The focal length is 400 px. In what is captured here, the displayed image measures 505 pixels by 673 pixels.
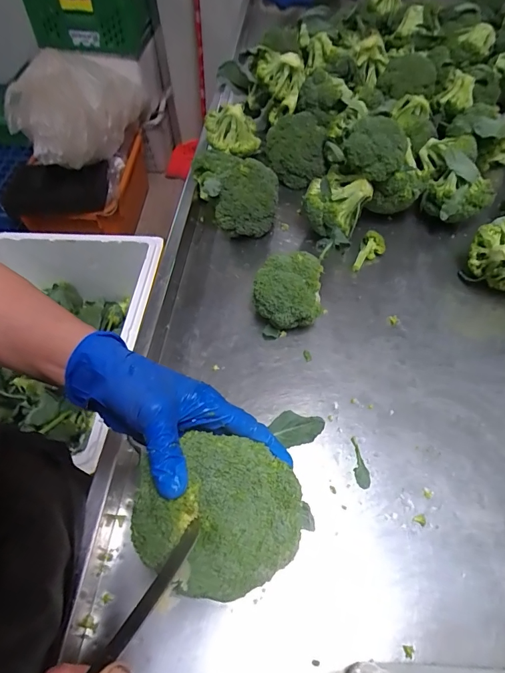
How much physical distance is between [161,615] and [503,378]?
0.517 metres

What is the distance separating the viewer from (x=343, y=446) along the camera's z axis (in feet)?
1.630

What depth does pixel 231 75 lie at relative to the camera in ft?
2.958

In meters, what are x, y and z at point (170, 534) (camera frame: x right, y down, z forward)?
(-0.053, 0.128, 0.259)

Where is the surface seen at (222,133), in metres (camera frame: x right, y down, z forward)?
(-0.057, -0.393, 0.772)

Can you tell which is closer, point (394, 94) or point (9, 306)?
point (9, 306)

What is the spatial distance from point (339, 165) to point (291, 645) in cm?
64.2

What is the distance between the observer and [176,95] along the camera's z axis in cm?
180.3

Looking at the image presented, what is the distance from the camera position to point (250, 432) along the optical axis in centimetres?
30.8

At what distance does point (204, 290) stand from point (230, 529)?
438 mm

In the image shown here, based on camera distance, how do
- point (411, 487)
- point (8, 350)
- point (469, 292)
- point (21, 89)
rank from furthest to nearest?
point (21, 89) → point (469, 292) → point (411, 487) → point (8, 350)

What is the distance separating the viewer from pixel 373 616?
0.407 m

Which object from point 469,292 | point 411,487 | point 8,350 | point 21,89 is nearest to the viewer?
point 8,350

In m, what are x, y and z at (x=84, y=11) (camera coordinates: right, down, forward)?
(-0.590, -1.143, 1.404)

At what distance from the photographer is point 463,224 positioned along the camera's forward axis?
0.732 meters

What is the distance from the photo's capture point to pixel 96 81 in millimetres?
1454

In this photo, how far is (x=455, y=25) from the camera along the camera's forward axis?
0.900m

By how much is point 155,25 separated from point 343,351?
1.687m

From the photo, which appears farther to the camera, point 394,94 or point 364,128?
point 394,94

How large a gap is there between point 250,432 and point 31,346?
0.605ft

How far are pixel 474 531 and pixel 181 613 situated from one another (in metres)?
0.334

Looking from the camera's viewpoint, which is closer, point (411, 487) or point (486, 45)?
point (411, 487)

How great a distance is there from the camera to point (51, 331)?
31.0 centimetres
